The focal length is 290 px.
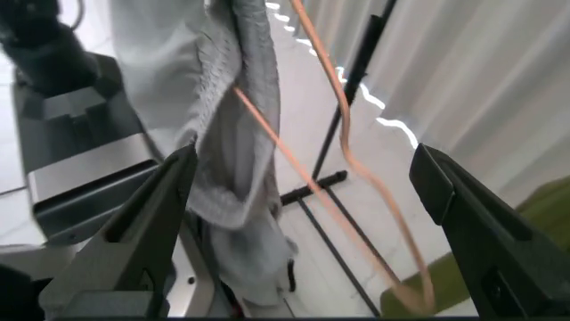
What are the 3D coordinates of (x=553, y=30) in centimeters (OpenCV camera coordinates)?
(88.8, -42.4, 93.4)

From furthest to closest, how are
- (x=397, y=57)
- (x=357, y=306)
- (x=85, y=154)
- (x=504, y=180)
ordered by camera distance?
(x=397, y=57) > (x=504, y=180) > (x=357, y=306) > (x=85, y=154)

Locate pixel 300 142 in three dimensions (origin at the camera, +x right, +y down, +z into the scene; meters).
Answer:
(0.086, -0.090, 1.444)

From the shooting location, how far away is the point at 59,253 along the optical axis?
29.5cm

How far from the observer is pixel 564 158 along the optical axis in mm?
1005

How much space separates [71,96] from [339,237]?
0.981 meters

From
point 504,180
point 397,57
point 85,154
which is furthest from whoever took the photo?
point 397,57

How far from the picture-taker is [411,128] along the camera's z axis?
5.159ft

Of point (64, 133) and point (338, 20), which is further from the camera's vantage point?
point (338, 20)

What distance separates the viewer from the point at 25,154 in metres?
0.363

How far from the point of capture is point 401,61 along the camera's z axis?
1.489 meters

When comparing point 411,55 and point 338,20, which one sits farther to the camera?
point 338,20

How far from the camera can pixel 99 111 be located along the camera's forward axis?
16.23 inches

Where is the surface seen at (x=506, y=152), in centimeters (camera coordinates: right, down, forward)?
(92.3, -3.3, 117.6)

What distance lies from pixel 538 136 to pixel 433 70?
0.517 metres

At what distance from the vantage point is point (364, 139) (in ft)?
4.992

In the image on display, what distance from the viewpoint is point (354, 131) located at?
154.3 centimetres

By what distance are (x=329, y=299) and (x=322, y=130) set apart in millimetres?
833

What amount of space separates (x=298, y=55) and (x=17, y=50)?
1748 mm

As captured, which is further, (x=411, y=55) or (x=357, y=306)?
(x=411, y=55)

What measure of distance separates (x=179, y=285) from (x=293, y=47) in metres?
1.946

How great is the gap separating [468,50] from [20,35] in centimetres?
142.3

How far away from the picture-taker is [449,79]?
1.309 m
